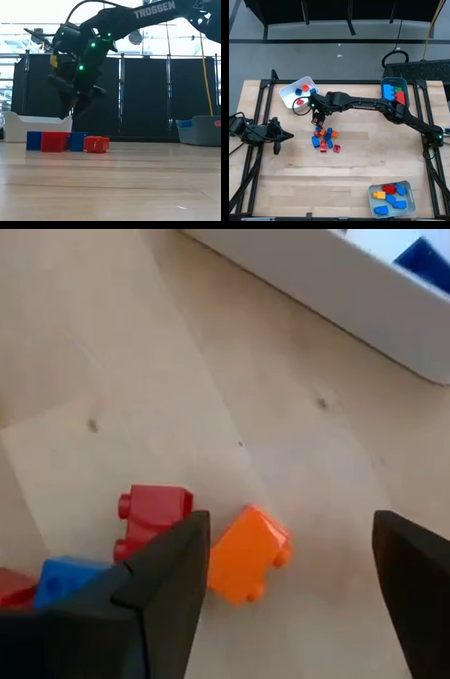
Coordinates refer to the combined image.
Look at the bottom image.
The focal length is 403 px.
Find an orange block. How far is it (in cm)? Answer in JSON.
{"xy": [245, 556], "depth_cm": 14.3}
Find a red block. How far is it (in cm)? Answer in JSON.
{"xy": [152, 515], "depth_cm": 14.3}
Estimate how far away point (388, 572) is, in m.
0.093
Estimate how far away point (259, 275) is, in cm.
18.5
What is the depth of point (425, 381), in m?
0.188
